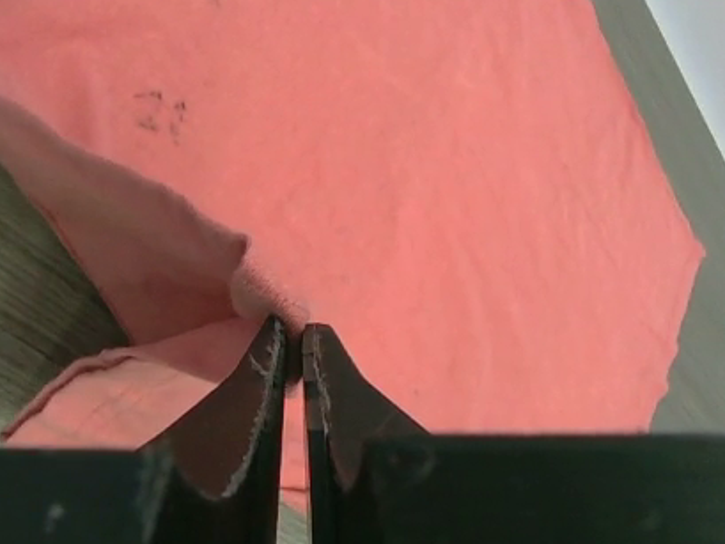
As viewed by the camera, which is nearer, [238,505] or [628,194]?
[238,505]

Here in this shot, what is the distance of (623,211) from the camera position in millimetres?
631

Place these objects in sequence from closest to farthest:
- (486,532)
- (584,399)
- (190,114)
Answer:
(486,532) → (190,114) → (584,399)

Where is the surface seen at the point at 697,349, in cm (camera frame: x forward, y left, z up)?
(74.7, -34.6, -8.0)

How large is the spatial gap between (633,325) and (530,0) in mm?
300

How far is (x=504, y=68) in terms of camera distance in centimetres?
50.8

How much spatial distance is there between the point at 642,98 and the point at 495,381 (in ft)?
1.106

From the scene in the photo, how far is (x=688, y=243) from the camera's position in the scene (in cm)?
72.6

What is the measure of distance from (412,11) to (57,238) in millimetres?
271

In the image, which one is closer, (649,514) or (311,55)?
(649,514)

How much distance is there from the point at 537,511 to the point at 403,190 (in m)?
0.406

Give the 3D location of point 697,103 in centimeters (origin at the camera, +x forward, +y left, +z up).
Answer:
(77.5, -36.4, 18.4)

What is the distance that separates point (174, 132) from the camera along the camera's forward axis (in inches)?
12.74

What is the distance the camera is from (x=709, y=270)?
2.533 feet

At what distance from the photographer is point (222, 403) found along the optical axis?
0.310ft

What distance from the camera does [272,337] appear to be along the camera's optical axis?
0.127 metres

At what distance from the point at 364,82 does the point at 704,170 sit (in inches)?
19.96

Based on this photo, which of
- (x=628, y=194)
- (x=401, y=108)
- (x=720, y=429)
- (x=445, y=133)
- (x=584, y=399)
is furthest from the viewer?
(x=720, y=429)

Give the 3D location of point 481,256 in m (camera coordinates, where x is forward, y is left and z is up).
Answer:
(0.489, -0.081, 0.011)

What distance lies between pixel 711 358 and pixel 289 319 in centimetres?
74.4

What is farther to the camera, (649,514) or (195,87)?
(195,87)

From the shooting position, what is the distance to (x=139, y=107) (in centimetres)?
31.0

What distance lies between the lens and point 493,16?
498 millimetres
